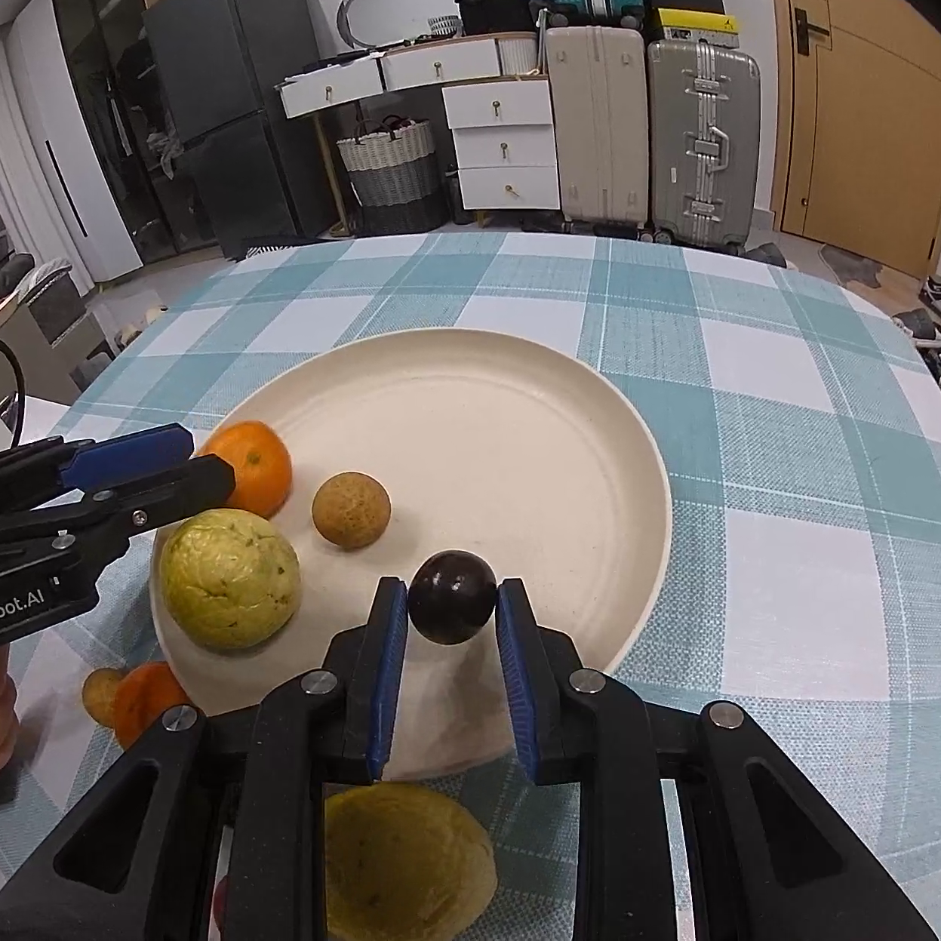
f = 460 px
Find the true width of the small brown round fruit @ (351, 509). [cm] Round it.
3 cm
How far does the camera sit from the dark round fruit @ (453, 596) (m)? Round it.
0.12 m
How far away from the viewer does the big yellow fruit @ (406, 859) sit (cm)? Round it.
7 cm
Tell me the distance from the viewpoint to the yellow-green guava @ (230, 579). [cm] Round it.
14 cm
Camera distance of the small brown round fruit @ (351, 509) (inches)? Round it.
7 in
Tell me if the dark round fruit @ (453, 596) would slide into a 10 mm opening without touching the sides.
Nope
